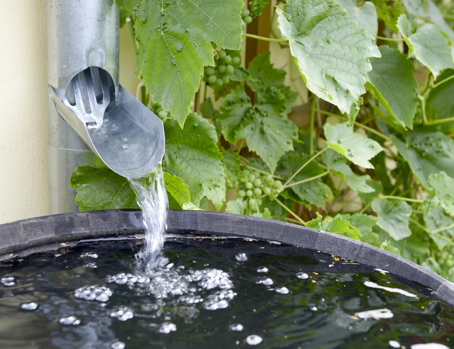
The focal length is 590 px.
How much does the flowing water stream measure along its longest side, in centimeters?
Measured along its longest side, the flowing water stream is about 12.1 centimeters.

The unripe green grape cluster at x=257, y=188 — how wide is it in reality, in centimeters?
The real width of the unripe green grape cluster at x=257, y=188 is roughly 7.6 centimeters.

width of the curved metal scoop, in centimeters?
A gripper closing on the curved metal scoop needs an opening of about 8.5 centimeters.

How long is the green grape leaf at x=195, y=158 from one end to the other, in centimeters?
The longest measurement of the green grape leaf at x=195, y=158 is around 13.8 centimeters.

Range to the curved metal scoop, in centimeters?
From the viewpoint of this photo, the curved metal scoop is 76.5 centimeters away.

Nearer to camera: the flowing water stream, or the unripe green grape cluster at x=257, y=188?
When the flowing water stream and the unripe green grape cluster at x=257, y=188 are compared by distance to the camera, the closer is the flowing water stream.

